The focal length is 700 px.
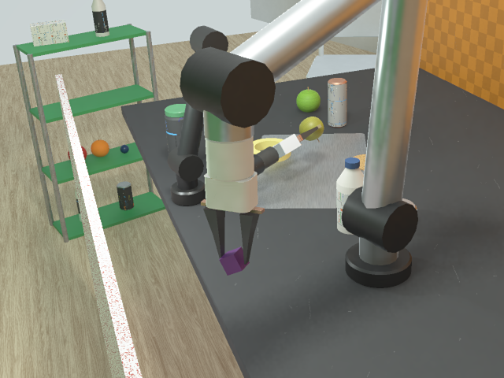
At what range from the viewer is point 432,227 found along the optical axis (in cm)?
146.1

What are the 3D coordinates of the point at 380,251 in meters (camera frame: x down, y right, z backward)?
(0.113, 0.232, -1.266)

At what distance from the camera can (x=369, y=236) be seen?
124.5 centimetres

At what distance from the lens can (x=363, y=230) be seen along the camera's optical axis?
1.251 metres

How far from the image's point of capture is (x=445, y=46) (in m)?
2.300

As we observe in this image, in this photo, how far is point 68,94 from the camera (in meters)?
4.972

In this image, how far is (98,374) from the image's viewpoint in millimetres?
2259

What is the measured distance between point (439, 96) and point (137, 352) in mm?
1289

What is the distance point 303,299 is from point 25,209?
7.901 ft

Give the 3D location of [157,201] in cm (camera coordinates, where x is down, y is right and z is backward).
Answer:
(6.1, -44.5, -332.4)

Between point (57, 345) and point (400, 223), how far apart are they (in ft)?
5.146

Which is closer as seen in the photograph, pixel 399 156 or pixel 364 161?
pixel 399 156

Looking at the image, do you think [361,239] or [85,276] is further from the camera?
[85,276]

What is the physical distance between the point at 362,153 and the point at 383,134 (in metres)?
0.649

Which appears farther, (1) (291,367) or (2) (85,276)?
(2) (85,276)

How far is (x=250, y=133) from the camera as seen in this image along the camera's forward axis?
3.254 ft

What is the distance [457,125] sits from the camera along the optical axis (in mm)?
1968

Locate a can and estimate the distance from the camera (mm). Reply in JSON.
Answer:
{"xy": [337, 102], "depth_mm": 1965}
